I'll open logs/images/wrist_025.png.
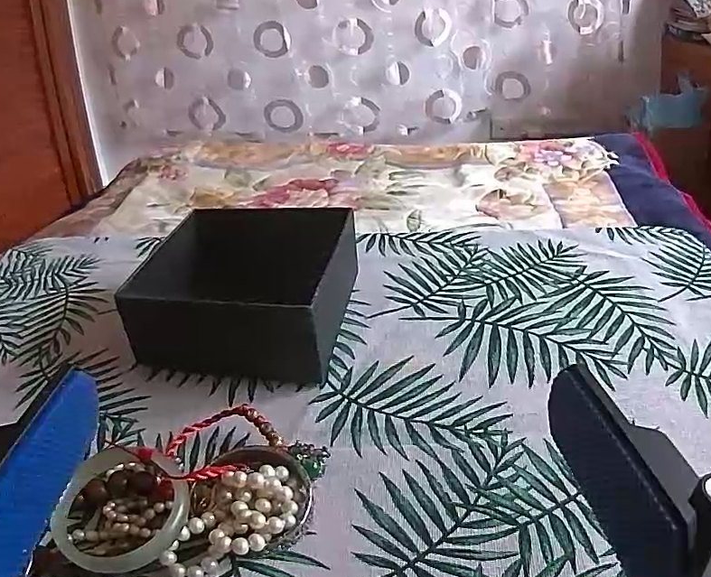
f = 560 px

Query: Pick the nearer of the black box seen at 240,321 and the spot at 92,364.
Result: Pretty sure it's the black box seen at 240,321.
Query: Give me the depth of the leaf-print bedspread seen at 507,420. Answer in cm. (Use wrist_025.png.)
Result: Close to 28.9cm.
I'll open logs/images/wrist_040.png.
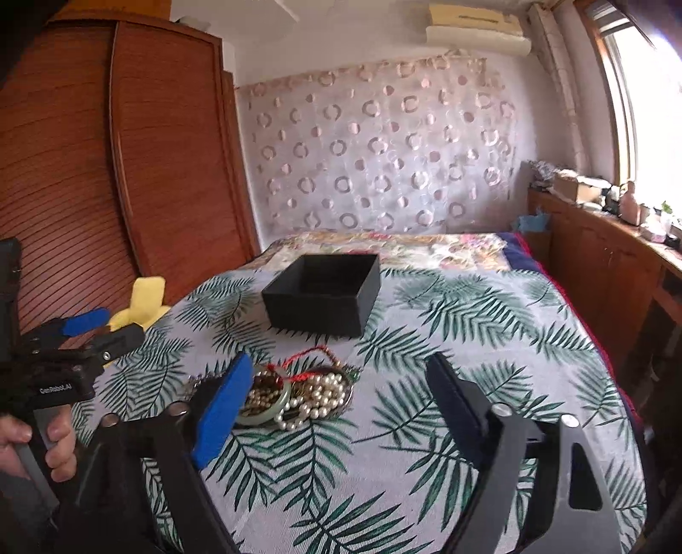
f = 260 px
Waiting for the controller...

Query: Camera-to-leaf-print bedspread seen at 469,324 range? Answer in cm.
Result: Estimated at 29.7cm.
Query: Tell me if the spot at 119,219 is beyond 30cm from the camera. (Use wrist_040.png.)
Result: yes
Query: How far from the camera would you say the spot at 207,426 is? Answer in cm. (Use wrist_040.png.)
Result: Somewhere near 6.7cm.
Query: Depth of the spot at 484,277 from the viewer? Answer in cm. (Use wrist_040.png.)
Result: That's 39.0cm.
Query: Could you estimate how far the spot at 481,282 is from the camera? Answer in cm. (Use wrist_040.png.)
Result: Estimated at 37.8cm.
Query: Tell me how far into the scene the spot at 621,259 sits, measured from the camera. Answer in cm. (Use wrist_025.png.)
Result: That's 40.7cm.
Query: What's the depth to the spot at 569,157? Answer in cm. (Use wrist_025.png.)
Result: That's 135.1cm.
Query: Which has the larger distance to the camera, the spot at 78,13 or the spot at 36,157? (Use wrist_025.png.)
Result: That would be the spot at 78,13.
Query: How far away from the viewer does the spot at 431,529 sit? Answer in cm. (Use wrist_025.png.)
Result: 23.7cm from the camera.
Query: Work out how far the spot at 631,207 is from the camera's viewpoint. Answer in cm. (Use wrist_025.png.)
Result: Maybe 110.1cm.
